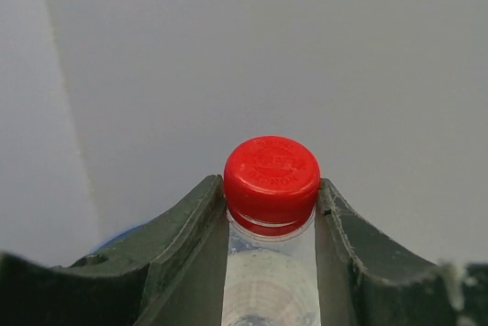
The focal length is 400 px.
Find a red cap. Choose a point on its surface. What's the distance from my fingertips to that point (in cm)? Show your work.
Where the fingertips would meet: pixel (270, 186), depth ≈ 14.9 cm
Red cap: pixel (271, 168), depth ≈ 12.9 cm
Ahead = object depth - fingertip depth = 12.9 - 14.9 = -2.0 cm
Right of the fingertips ≈ 0.1 cm
Down from the fingertips ≈ -0.8 cm
Distance = √(ahead² + right² + down²) = √((-2.0)² + 0.1² + (-0.8)²) = 2.2 cm
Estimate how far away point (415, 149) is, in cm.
51.7
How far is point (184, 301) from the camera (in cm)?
8.1
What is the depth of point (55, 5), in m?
0.498
